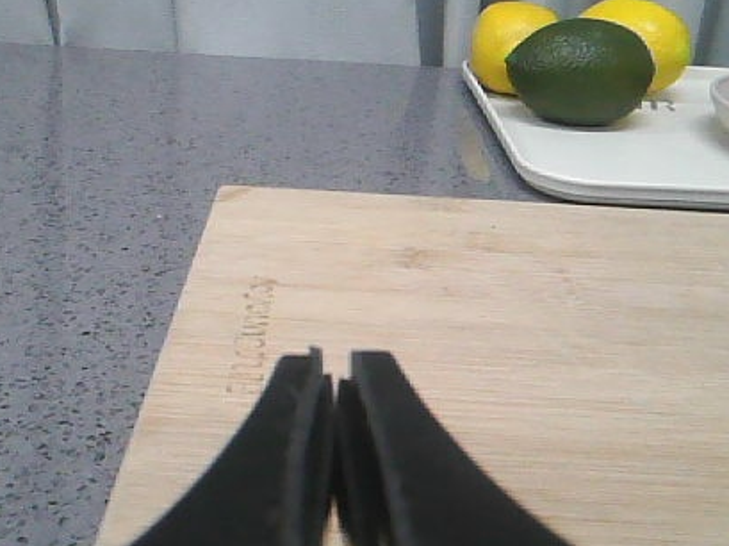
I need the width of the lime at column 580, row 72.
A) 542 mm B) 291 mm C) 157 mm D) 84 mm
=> D)
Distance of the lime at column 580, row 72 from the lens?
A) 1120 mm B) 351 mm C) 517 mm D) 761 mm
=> C)
